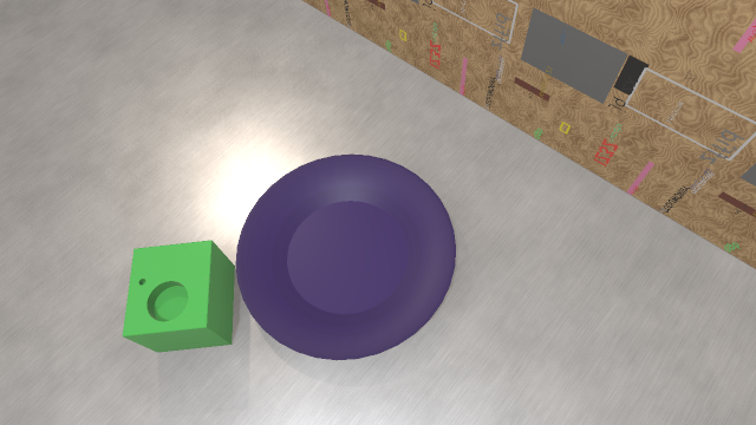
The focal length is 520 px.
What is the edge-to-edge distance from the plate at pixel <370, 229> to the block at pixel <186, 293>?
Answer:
0.7 cm.
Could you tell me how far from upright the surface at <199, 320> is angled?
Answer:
90°.
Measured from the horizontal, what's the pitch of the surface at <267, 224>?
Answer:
22°.
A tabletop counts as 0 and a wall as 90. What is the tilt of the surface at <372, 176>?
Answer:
22°.
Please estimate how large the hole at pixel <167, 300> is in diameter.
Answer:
3.0 cm.
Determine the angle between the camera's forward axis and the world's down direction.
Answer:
27°.
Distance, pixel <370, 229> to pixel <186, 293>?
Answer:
15.4 cm.
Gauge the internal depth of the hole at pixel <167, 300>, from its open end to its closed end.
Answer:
1.1 cm.
